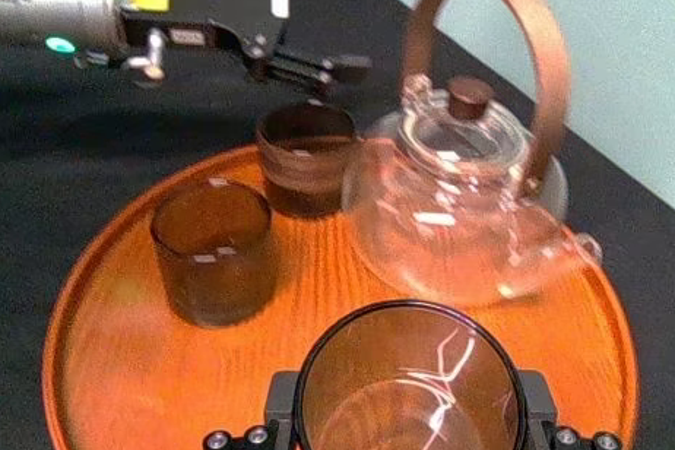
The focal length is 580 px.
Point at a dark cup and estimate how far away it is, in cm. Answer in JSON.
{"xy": [211, 230], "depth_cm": 36.4}
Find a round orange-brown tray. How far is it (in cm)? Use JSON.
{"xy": [139, 383], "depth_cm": 30.1}
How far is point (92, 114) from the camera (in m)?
0.494
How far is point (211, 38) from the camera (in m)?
0.352
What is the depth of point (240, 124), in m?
0.500
